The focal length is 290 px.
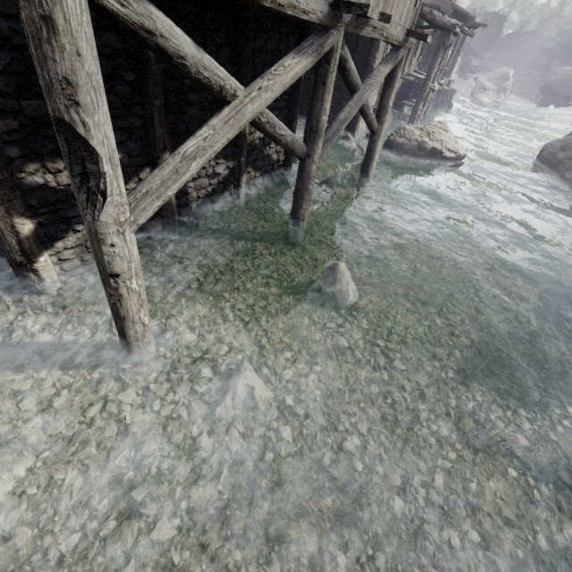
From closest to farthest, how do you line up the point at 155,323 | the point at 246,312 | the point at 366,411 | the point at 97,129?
the point at 97,129
the point at 366,411
the point at 155,323
the point at 246,312

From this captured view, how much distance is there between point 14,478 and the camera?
3.26 metres

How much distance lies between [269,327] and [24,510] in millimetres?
3868

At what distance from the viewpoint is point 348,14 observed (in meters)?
4.85

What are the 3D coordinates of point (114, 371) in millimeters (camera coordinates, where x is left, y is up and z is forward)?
(2597, -1295, 4340)

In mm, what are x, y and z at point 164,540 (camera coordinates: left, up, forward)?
(1346, -2804, 3154)

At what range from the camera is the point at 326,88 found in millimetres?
5477

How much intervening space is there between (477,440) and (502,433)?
47 cm

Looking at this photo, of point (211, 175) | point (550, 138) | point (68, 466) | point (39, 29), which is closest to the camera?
point (39, 29)

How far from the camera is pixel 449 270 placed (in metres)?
8.22

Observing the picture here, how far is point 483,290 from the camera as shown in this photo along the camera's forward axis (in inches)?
307

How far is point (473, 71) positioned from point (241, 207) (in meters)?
89.1

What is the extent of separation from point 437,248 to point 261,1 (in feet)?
25.9

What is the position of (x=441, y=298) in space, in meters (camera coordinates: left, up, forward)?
(-3.92, -0.33, 7.23)

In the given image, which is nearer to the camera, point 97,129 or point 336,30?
point 97,129

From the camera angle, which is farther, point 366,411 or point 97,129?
point 366,411

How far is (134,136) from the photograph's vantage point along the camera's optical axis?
5078 mm

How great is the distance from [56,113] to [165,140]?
3428mm

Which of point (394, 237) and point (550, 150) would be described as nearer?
point (394, 237)

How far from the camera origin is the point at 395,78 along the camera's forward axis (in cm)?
854

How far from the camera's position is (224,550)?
3178 millimetres

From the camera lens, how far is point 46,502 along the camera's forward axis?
3.17 meters

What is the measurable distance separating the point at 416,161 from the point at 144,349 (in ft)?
44.9
